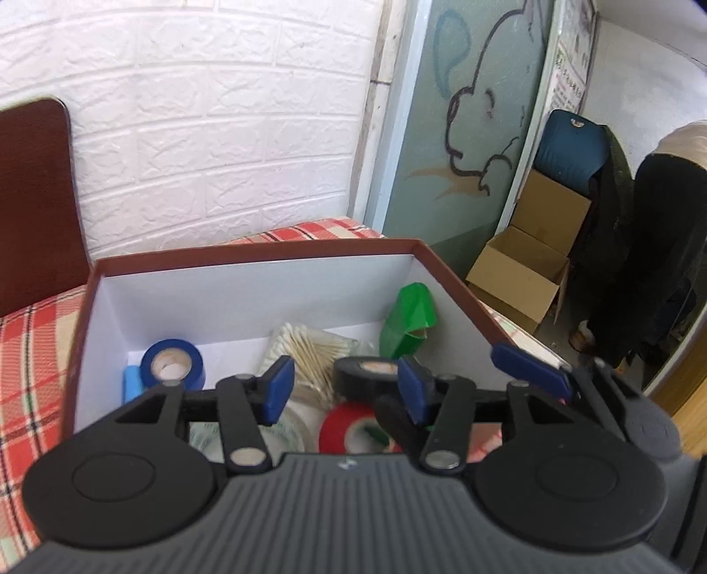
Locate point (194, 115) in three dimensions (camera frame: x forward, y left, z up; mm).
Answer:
(353, 193, 219)

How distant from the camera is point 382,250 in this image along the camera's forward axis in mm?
300

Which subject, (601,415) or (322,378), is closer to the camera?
(601,415)

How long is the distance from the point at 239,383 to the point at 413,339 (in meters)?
0.200

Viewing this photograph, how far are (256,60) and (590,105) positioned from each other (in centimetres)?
235.9

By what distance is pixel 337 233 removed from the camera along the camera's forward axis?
1.649 ft

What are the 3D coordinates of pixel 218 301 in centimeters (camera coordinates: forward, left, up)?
(26.4, 10.6, -1.4)

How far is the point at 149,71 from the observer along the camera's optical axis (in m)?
0.277

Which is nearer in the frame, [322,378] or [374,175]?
[322,378]

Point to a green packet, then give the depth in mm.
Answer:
(409, 320), 279 mm

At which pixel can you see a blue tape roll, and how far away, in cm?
[173,364], 24.3 cm

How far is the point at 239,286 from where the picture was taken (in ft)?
0.865

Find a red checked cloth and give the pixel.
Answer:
(31,353)

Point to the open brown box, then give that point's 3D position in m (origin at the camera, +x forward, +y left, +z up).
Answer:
(248, 258), at (0.252, 0.075, 0.020)

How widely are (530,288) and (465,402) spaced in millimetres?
1079

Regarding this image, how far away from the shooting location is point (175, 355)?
0.250m

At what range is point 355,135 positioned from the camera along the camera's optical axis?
1.861 feet

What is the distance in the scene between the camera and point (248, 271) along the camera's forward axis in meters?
0.259

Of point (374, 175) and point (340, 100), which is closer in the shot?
point (340, 100)

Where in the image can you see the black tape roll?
(369, 375)

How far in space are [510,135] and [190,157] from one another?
110.2 cm

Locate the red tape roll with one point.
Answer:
[349, 431]

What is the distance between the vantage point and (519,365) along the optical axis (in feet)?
0.559
